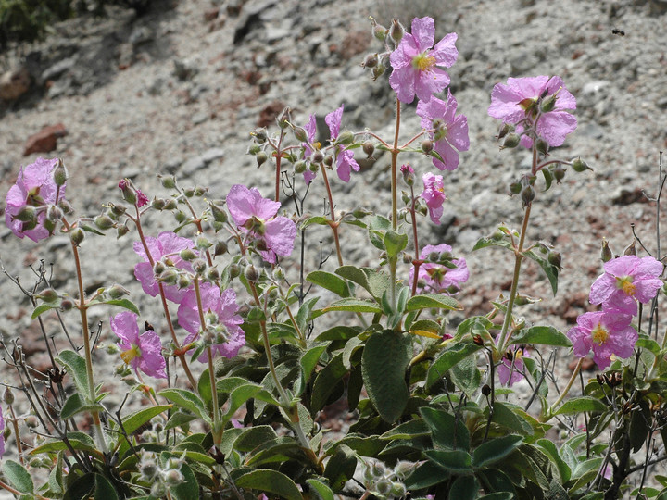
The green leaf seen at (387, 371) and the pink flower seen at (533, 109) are 14.8 cm apart.
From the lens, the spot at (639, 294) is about 53.9 cm away.
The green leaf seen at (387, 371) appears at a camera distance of 53.5 cm.
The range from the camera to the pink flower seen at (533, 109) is 51.1 cm.
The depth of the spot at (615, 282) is 54.0 cm.
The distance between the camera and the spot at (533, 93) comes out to 52.7 cm.
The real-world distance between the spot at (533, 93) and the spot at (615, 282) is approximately 10.5 cm.
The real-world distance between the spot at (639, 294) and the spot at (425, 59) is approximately 16.1 cm.
